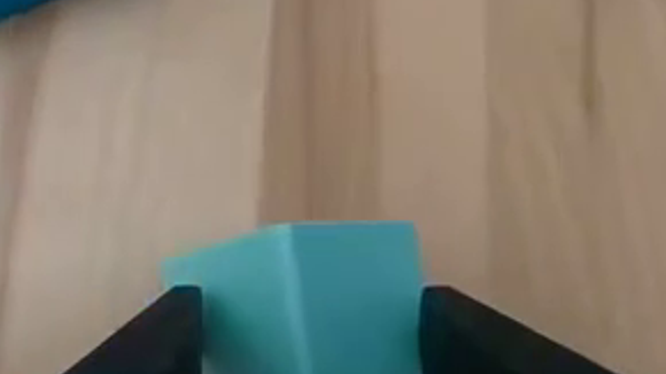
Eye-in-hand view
Input: Checking: how far is the teal cube at x=304, y=338 from my camera right now?
Output: 4 in
Input: In terms of distance from the camera, does the spot at pixel x=407, y=191 exceed the spot at pixel x=364, y=267?
Output: yes
Input: Please identify which of the spot at pixel x=166, y=278 and the spot at pixel x=281, y=106 is nearest the camera.
Output: the spot at pixel x=166, y=278
Input: camera to the spot at pixel x=625, y=271 distance pls
Output: 6 in
Input: closer to camera: the spot at pixel x=607, y=40 or the spot at pixel x=343, y=86?
Output: the spot at pixel x=343, y=86
